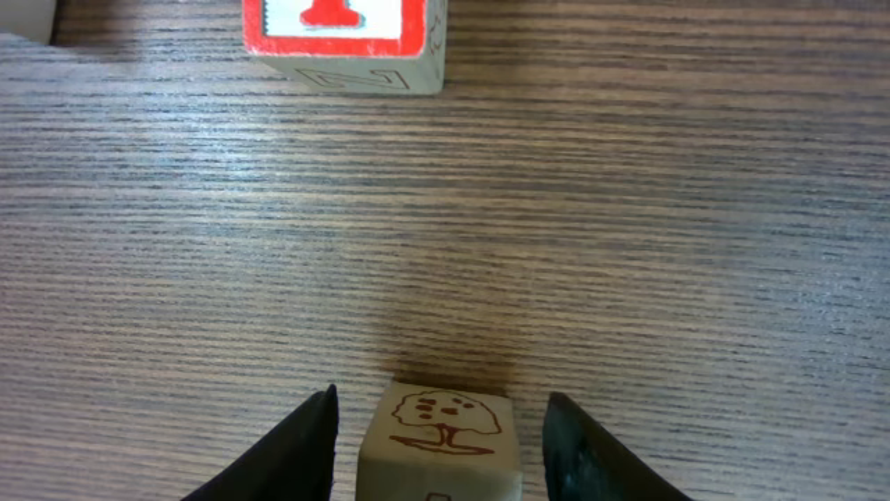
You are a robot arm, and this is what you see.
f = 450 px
[request] How much lateral travel brings the tool tip in line with the brown tree drawing at <449, 411>, in centimetres?
[reply] right 0.2 cm
[request] What's the distance from my viewpoint to the brown tree drawing at <449, 411>, in centimetres?
[reply] 9.9 cm
